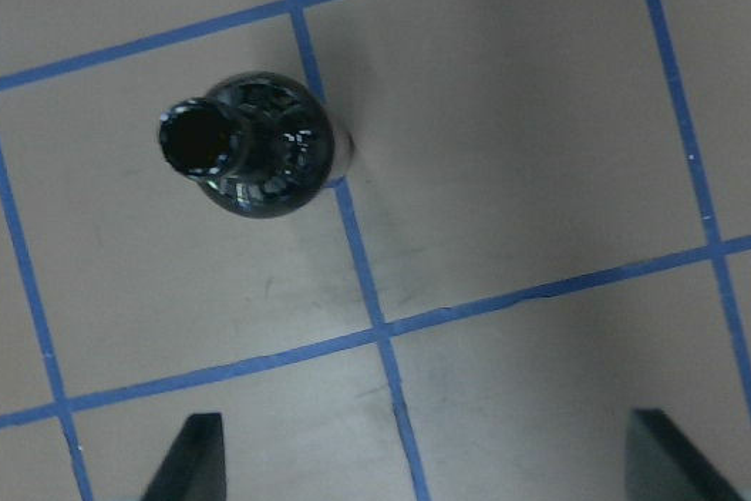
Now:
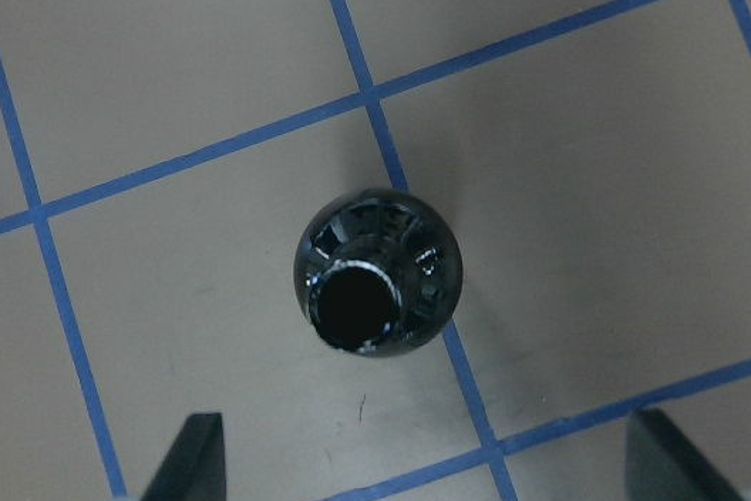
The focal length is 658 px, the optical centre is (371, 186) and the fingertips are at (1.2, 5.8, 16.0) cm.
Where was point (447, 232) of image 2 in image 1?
[322, 120]
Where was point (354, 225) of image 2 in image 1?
[241, 97]
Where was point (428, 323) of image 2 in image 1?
[301, 189]
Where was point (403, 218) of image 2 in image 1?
[286, 100]
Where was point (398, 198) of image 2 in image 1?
[289, 84]
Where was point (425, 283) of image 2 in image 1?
[300, 158]
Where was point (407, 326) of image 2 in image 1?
[285, 190]
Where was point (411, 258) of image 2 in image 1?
[283, 132]
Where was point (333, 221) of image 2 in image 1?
[222, 93]
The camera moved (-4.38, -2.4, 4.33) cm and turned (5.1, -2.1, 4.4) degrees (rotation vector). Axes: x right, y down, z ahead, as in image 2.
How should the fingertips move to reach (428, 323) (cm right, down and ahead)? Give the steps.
Match in image 1: (301, 189)
Lens distortion: small
With the camera's turn undone = (301, 189) rotated by (-5.1, 2.1, -4.4) degrees = (328, 252)
Disparity in x = 328 - 428 = -100 px
Pixels from centre = 328 - 371 = -43 px
Depth = (focal length * move right - pixels from centre * move ahead) / disparity = (658 * (-4.38) - (-43) * 4.33) / (-100) = (-2882.04 - (-186.19)) / (-100) = -2695.85 / (-100) = 27.0 cm
Right of the camera = (x - centre x) * depth / focal length = (428 - 371) * 27.0 / 658 = 2.3 cm
Down from the camera = (y - centre y) * depth / focal length = (323 - 186) * 27.0 / 658 = 5.6 cm
From the fingertips = (right, down, depth) - fingertips = (2.3, 5.6, 27.0) - (1.2, 5.8, 16.0) = (1.1, -0.2, 11.0) cm
Would the fingertips close on that exact spot? no
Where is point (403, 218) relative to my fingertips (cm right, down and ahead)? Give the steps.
Match in image 1: (286, 100)
Lens distortion: small
With the camera's turn undone = (286, 100) rotated by (-5.1, 2.1, -4.4) degrees = (307, 165)
Disparity in x = 307 - 403 = -96 px
Pixels from centre = 307 - 371 = -64 px
Depth = (focal length * move right - pixels from centre * move ahead) / disparity = (658 * (-4.38) - (-64) * 4.33) / (-96) = (-2882.04 - (-277.12)) / (-96) = -2604.92 / (-96) = 27.1 cm
Right of the camera = (x - centre x) * depth / focal length = (403 - 371) * 27.1 / 658 = 1.3 cm
Down from the camera = (y - centre y) * depth / focal length = (218 - 186) * 27.1 / 658 = 1.3 cm
From the fingertips = (right, down, depth) - fingertips = (1.3, 1.3, 27.1) - (1.2, 5.8, 16.0) = (0.1, -4.5, 11.1) cm
Would the fingertips close on that exact spot? no
